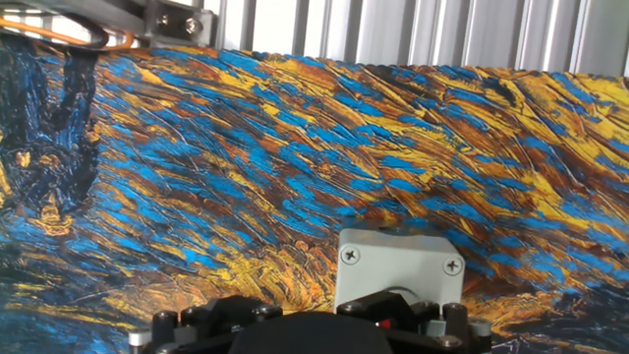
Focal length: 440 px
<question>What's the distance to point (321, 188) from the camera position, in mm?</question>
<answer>Around 346 millimetres.</answer>
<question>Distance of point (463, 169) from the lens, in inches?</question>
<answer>13.2 inches.</answer>
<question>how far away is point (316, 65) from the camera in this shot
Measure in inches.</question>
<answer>Looks like 13.2 inches.</answer>
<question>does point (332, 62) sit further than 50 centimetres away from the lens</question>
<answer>No.</answer>
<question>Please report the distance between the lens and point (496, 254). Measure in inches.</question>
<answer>13.4 inches.</answer>
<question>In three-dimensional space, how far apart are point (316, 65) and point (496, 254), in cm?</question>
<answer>Close to 19.9 centimetres.</answer>
